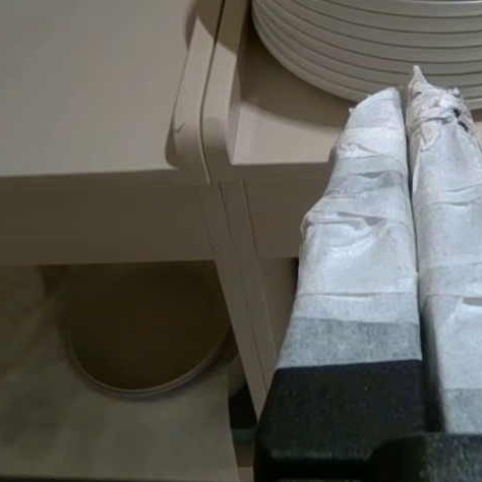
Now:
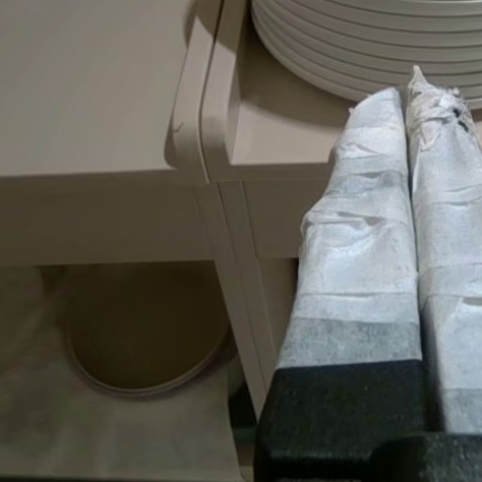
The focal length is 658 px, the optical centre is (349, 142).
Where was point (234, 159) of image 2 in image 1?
[235, 159]
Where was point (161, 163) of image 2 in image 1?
[162, 163]
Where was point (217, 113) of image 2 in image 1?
[218, 113]
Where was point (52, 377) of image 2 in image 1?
[52, 378]
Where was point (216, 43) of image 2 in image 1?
[217, 44]
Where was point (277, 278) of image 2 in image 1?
[277, 278]
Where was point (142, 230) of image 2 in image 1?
[143, 230]
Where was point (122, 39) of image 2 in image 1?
[123, 40]
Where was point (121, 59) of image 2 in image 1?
[122, 60]
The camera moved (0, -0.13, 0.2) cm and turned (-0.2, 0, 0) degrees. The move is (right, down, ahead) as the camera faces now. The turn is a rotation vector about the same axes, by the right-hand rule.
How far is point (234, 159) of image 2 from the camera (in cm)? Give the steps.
Same point in image 1: (235, 159)
Lens distortion: small
With the camera's turn undone = (235, 159) rotated by (0.2, 0, 0) degrees = (235, 157)
Parallax in y = 157 - 159 = -2 px, too small to triangulate
Estimated depth ≈ 36.7 cm
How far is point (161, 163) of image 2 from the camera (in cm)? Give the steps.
Same point in image 1: (162, 163)
Lens distortion: small
With the camera's turn undone = (162, 163) rotated by (0.2, 0, 0) degrees = (162, 161)
Parallax in y = 161 - 163 = -2 px, too small to triangulate
Estimated depth ≈ 36.5 cm
